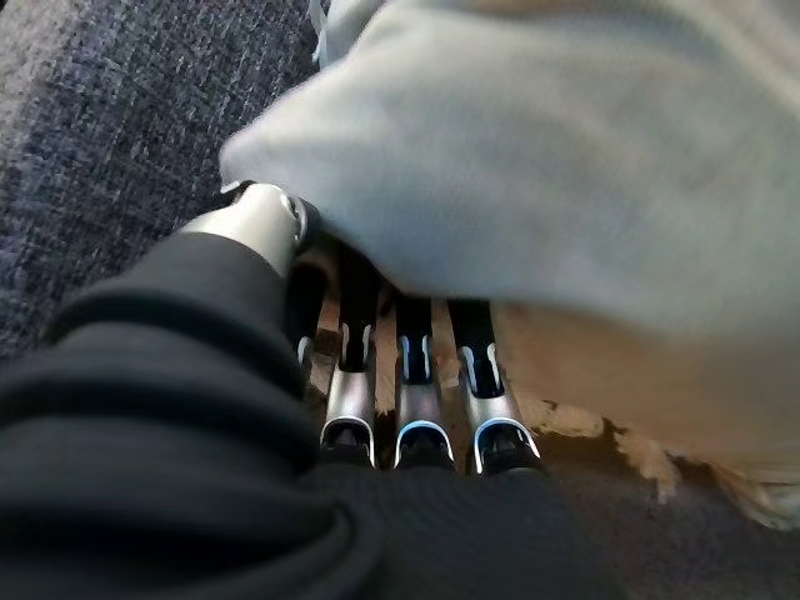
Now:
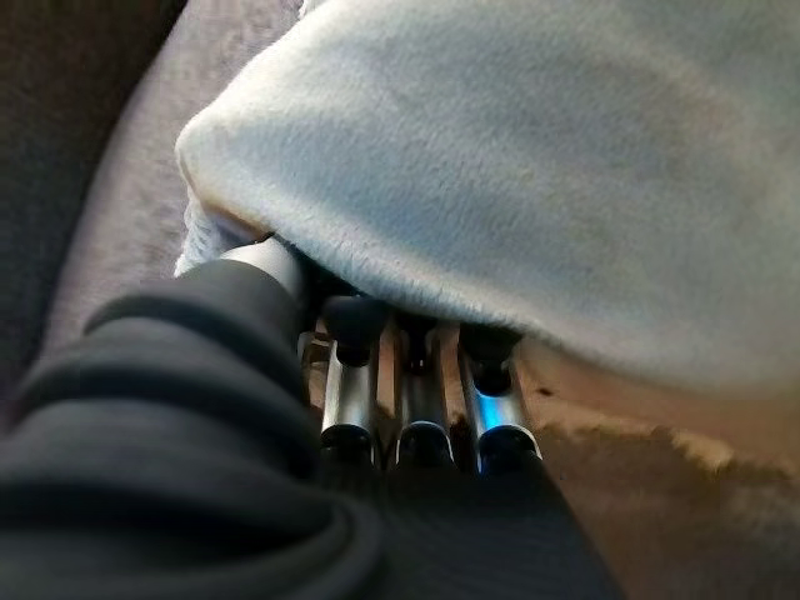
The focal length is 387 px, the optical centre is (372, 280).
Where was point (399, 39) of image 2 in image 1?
moved
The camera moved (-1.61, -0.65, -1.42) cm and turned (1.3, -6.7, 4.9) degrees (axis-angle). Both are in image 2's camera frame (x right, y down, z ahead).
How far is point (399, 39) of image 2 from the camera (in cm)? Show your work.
In image 1: it moved, so can't triangulate
Depth ≈ 9.9 cm
